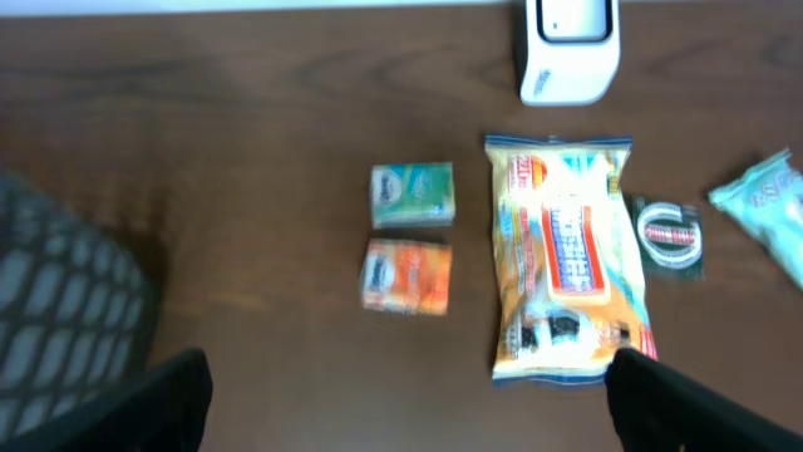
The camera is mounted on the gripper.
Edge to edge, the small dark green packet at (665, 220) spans 57 millimetres.
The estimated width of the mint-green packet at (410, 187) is 73 millimetres.
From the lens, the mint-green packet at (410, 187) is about 364 millimetres away.
